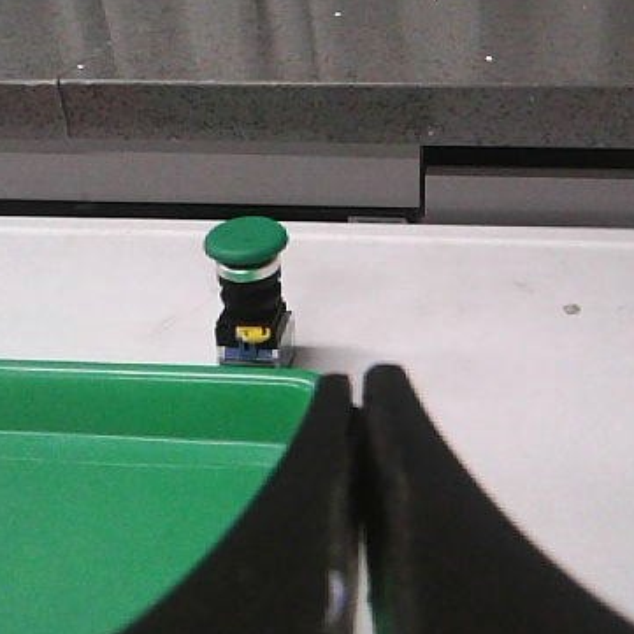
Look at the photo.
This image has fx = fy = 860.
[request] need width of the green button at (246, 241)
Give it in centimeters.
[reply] about 4cm
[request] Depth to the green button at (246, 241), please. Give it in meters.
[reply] about 0.39m
